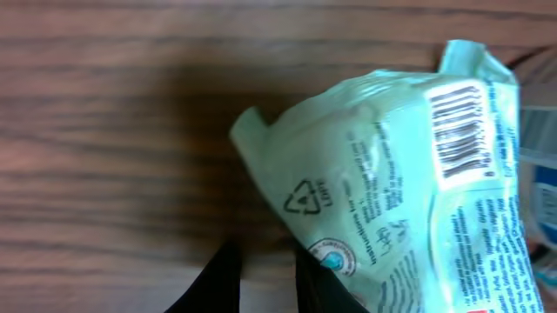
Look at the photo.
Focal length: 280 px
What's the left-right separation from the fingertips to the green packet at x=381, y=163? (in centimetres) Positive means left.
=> -2.8
